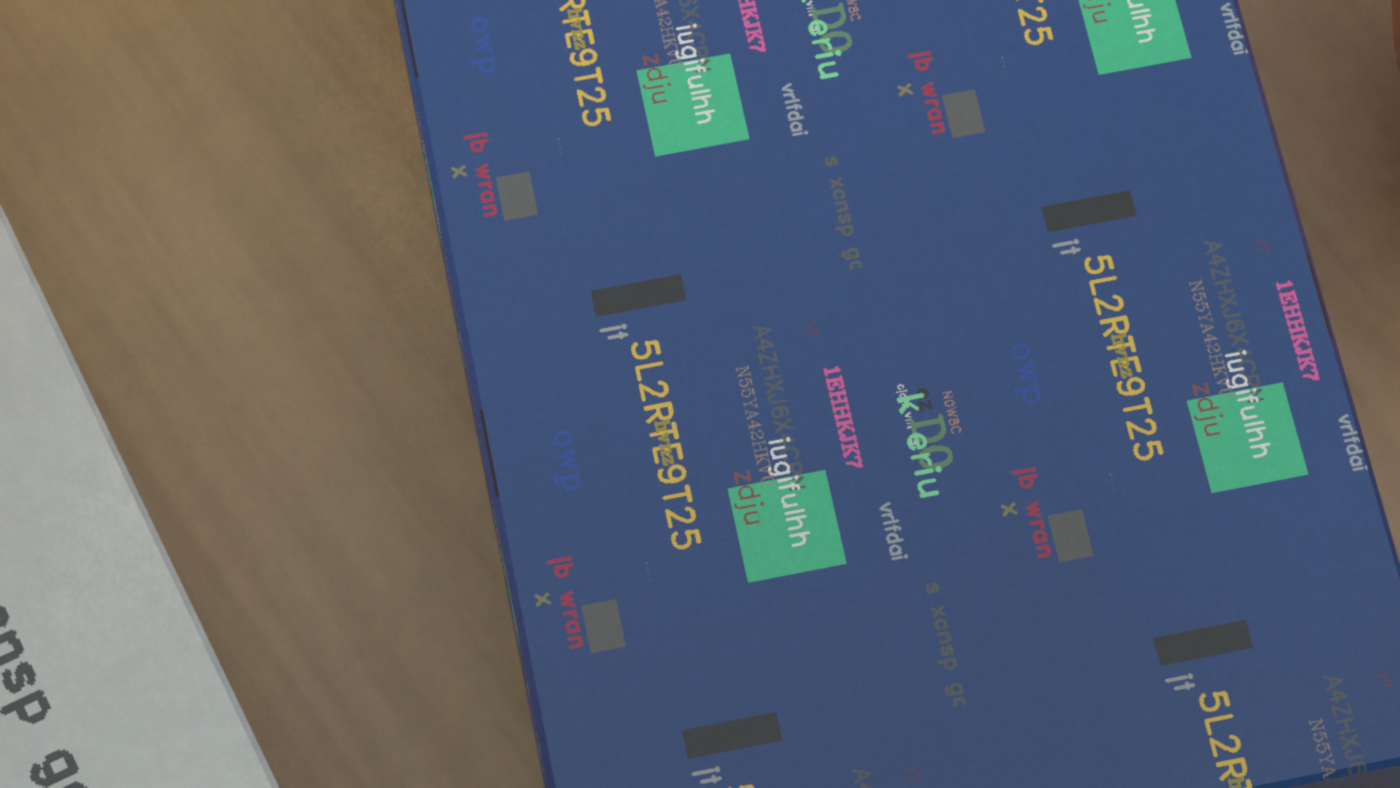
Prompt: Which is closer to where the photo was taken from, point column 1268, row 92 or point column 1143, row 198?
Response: Point column 1143, row 198 sits closer.

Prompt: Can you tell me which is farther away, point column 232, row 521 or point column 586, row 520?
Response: The farther one is point column 232, row 521.

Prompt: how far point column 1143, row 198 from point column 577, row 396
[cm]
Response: roughly 7.4 cm

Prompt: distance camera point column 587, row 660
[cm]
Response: Depth: 41.4 cm.

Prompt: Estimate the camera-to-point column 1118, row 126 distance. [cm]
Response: Roughly 43.9 cm from the viewpoint.

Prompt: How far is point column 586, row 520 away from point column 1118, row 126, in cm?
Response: Around 8.4 cm, point to point.

